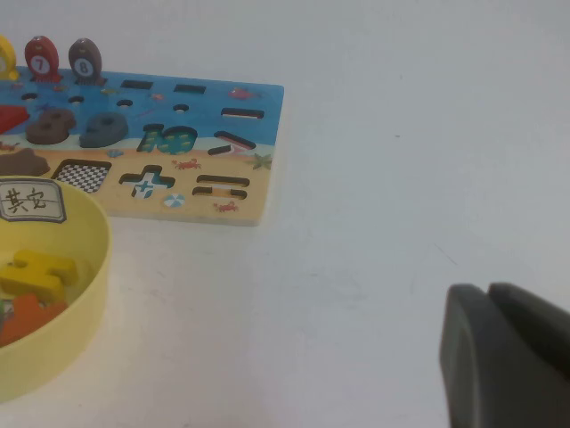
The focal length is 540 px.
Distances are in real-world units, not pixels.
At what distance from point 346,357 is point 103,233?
0.441 ft

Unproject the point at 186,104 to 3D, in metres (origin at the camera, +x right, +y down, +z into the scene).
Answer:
(-0.074, -0.093, 0.435)

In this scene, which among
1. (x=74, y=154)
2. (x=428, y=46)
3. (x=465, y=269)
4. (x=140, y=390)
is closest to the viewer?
(x=140, y=390)

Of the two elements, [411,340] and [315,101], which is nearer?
[411,340]

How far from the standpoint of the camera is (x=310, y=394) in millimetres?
244

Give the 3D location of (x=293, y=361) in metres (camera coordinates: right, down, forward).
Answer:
(0.007, 0.067, 0.257)

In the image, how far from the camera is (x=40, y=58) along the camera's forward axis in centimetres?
44.3

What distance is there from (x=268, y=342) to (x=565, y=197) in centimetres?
22.8

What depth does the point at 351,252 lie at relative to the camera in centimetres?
31.4

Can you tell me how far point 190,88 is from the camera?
1.494 feet

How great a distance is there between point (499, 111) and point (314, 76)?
15.9 centimetres

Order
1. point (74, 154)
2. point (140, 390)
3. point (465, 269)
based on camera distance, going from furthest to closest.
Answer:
point (74, 154)
point (465, 269)
point (140, 390)

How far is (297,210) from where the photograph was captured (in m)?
0.343

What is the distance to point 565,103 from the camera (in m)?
0.455

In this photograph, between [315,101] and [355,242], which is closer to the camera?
[355,242]

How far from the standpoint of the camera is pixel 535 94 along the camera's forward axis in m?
0.468

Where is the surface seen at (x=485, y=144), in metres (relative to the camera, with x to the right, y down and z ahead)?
(0.155, -0.056, 0.404)

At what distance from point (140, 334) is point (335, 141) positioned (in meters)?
0.212

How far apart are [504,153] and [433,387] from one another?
21.5 centimetres

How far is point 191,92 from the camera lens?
45.0 cm

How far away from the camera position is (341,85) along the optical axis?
0.474m

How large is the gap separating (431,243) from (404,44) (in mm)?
294

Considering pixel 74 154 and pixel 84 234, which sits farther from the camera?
pixel 74 154
